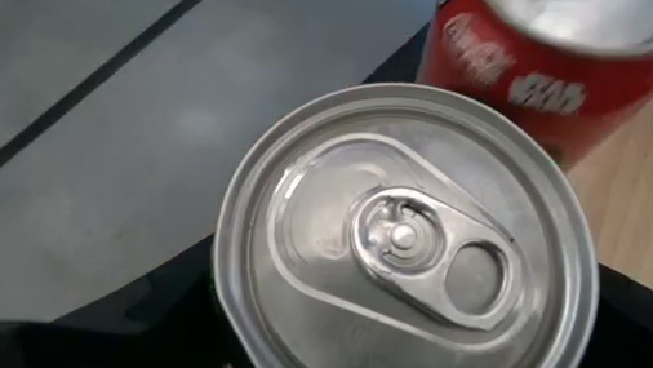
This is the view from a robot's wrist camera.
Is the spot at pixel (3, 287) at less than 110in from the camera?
Yes
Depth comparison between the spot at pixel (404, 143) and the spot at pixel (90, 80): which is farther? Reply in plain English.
The spot at pixel (90, 80) is farther.
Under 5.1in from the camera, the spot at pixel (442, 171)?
Yes
